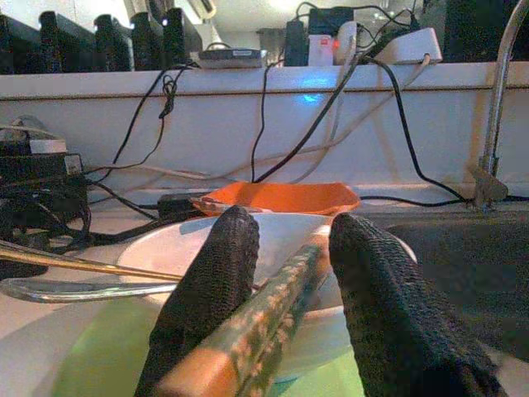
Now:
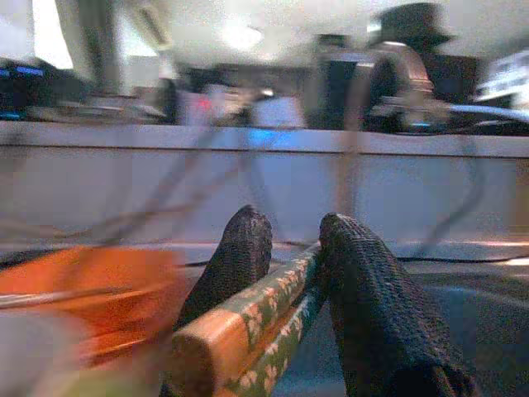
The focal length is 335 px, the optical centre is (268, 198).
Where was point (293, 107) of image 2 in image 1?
[434, 38]
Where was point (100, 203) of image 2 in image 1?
[240, 147]
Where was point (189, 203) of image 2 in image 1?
[325, 144]
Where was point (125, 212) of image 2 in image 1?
[264, 155]
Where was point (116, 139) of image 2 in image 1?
[256, 82]
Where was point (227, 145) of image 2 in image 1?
[364, 84]
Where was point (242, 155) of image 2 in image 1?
[378, 93]
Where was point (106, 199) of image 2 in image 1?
[245, 143]
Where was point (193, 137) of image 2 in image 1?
[331, 77]
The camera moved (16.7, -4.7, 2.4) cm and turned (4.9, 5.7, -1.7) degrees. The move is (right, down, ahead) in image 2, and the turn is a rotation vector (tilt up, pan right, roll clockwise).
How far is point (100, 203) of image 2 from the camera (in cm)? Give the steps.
In image 1: (240, 147)
Lens distortion: small
With the camera's turn undone = (240, 147) rotated by (-4.9, -5.7, 1.7) degrees = (208, 174)
Shift in x = 208 - 100 = 108 px
Pixels from centre = 208 - 268 = -60 px
Depth = (focal length * move right - pixels from centre * move ahead) / shift = (335 * 16.7 - (-60) * 2.4) / 108 = (5594.5 - (-144)) / 108 = 5738.5 / 108 = 53.1 cm
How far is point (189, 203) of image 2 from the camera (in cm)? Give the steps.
In image 1: (325, 144)
Lens distortion: small
With the camera's turn undone = (325, 144) rotated by (-4.9, -5.7, 1.7) degrees = (292, 175)
Shift in x = 292 - 189 = 103 px
Pixels from centre = 292 - 268 = 24 px
Depth = (focal length * move right - pixels from centre * move ahead) / shift = (335 * 16.7 - 24 * 2.4) / 103 = (5594.5 - 57.6) / 103 = 5536.9 / 103 = 53.8 cm
